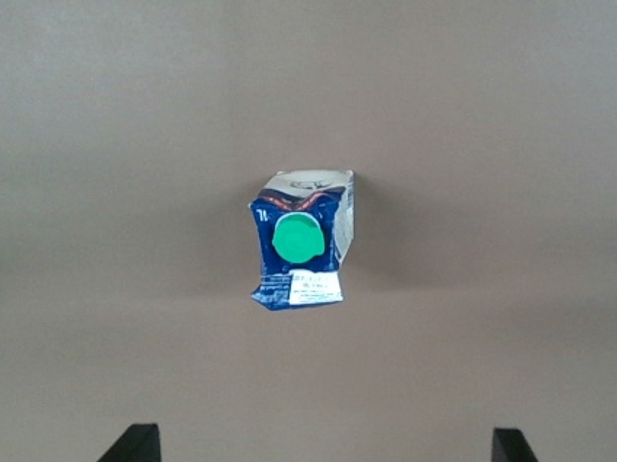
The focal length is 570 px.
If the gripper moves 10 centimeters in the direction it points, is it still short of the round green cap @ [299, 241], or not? Yes.
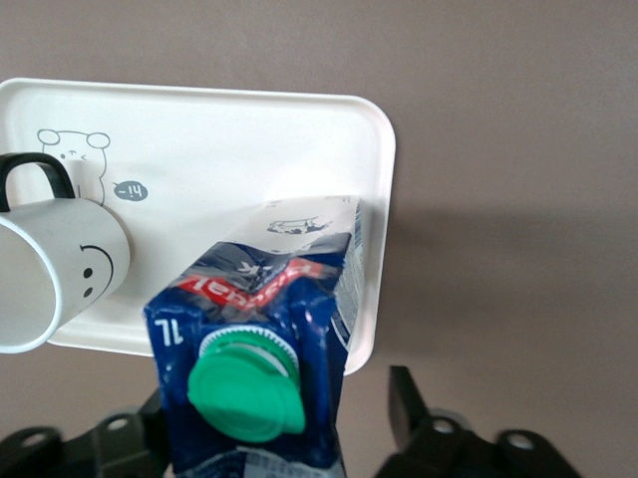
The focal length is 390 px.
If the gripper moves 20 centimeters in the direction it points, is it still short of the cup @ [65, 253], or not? No.
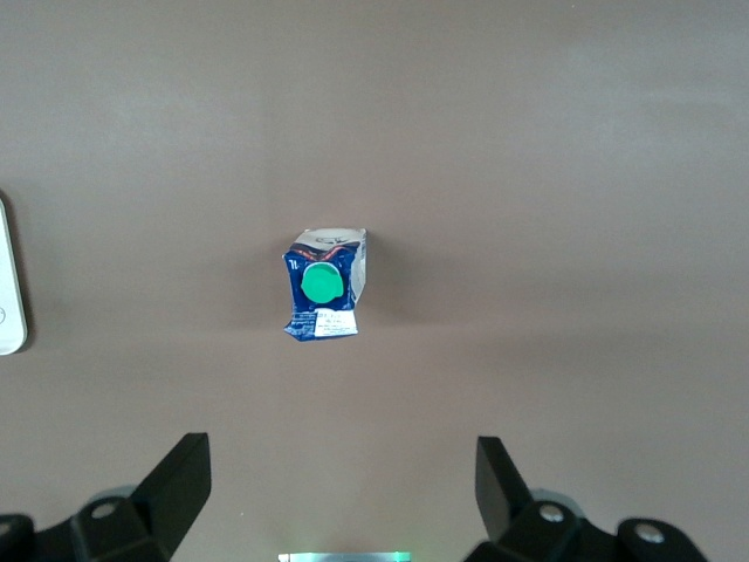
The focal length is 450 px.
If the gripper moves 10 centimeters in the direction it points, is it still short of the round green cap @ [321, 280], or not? Yes.
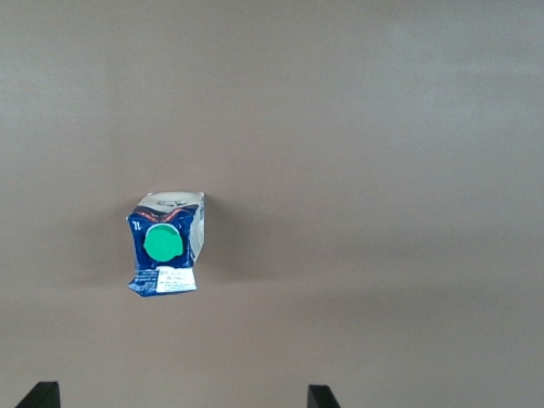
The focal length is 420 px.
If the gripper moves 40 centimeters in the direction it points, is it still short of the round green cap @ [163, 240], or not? No.
